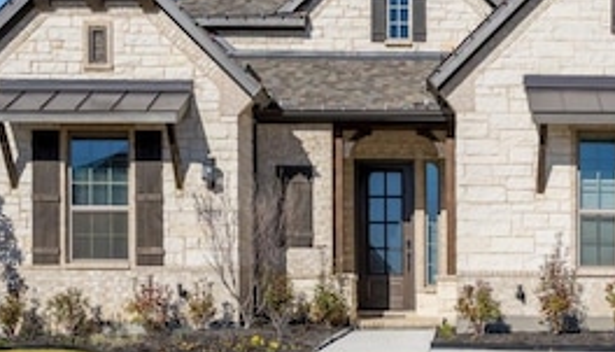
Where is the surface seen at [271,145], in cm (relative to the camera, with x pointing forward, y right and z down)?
(1836, -68, -61)

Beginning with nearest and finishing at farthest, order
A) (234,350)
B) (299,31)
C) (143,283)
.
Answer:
(234,350), (143,283), (299,31)

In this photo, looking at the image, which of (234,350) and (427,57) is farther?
(427,57)

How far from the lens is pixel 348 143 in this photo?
59.7 feet

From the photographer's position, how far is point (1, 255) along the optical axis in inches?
688

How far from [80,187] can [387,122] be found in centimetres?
582

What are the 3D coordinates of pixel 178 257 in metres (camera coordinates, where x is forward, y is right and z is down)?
(17.07, -2.28, 1.46)

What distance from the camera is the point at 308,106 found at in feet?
59.8

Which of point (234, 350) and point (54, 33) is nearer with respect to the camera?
point (234, 350)

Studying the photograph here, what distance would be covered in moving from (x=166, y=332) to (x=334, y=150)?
15.3 feet

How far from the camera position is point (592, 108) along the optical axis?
48.4 ft

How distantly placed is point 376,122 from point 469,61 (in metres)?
2.87

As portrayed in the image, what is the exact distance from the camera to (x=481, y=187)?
15786mm

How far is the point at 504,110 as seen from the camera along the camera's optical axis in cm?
1578

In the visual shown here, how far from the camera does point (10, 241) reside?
17421 millimetres

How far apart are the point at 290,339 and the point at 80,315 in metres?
4.01

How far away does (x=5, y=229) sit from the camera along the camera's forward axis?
17.4 meters

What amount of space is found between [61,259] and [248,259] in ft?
10.8

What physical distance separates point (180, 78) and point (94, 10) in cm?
200

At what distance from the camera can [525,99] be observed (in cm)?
1572

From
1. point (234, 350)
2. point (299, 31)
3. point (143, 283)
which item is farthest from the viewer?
point (299, 31)

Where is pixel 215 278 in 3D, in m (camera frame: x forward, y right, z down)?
(16.99, -1.61, 1.84)

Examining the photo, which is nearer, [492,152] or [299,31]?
[492,152]
